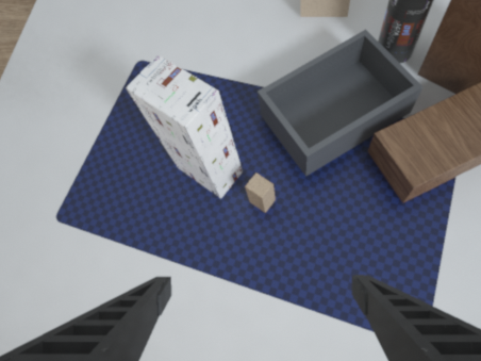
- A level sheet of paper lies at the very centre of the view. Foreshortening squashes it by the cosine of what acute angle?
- 23 degrees
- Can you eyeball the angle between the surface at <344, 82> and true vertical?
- 90 degrees
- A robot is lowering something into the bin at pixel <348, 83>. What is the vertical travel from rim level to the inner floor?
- 5.3cm
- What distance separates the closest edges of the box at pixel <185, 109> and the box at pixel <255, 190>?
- 3.5cm
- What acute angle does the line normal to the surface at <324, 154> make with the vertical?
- 90 degrees
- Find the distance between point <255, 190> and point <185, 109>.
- 15.0cm
